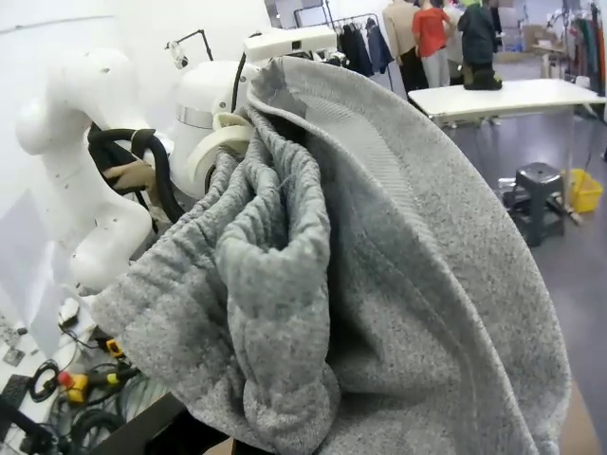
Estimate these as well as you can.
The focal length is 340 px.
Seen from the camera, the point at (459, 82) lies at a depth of 3.34 m.
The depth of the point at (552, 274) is 1.52 m.
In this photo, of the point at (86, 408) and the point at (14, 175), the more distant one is the point at (14, 175).
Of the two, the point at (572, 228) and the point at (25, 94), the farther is the point at (25, 94).
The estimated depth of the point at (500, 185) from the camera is 2.10 m.
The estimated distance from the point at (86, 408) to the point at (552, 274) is 2.11 m.
